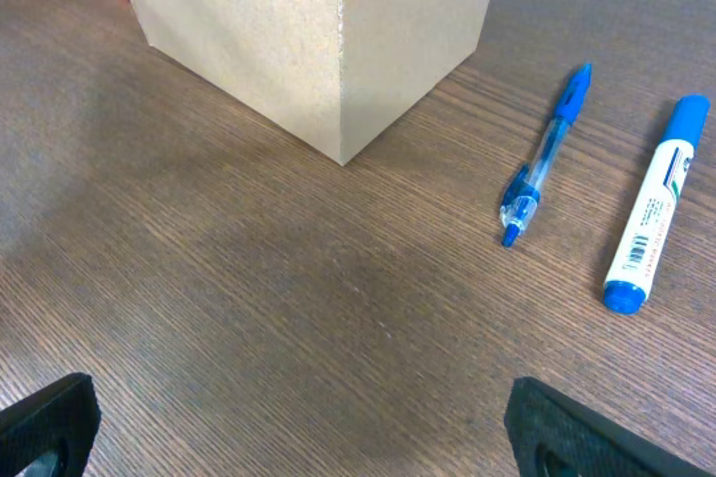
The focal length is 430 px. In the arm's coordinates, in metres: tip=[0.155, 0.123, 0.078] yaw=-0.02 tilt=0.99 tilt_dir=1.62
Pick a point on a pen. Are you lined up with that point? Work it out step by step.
Pen: pixel (521, 199)
Where the gripper would land, going straight down: (325, 443)
Error right in the picture ~ 0.100 m
Error up in the picture ~ 0.108 m
Picture right, in the arm's axes = (cos(yaw), sin(yaw)) = (cos(-0.02), sin(-0.02)) = (1.000, -0.020)
Picture up, in the arm's axes = (-sin(yaw), cos(yaw)) = (0.020, 1.000)
Move = error right * picture right + error up * picture up = 0.100 * (1.000, -0.020) + 0.108 * (0.020, 1.000) = (0.102, 0.106) m
Target = tip + move = (0.155, 0.123) + (0.102, 0.106) = (0.257, 0.229) m
Distance to move = sqrt(0.102**2 + 0.106**2) = 0.147 m
Lined up (within 0.02 m)? 0.147 >= 0.02, so no
